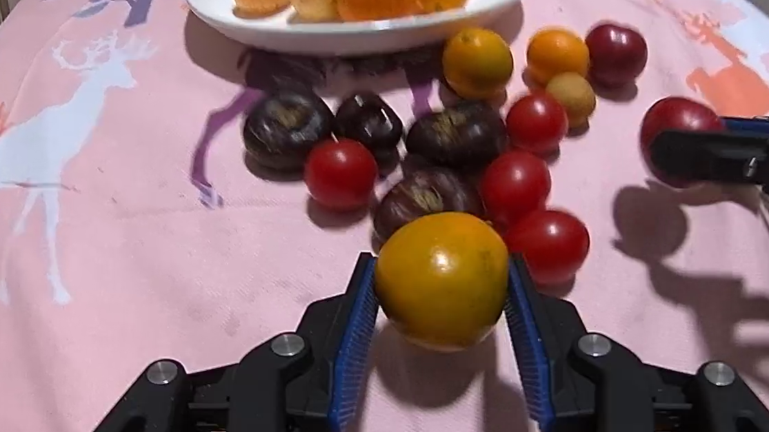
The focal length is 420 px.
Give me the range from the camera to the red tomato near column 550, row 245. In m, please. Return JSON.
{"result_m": 0.142}
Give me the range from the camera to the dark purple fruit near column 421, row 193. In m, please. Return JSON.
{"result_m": 0.159}
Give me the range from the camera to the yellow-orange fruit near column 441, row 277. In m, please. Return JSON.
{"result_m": 0.100}
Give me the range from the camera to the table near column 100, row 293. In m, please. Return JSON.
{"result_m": 0.127}
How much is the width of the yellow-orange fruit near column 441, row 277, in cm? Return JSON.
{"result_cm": 3.5}
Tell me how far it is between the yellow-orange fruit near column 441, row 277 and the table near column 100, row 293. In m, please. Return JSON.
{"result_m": 0.145}
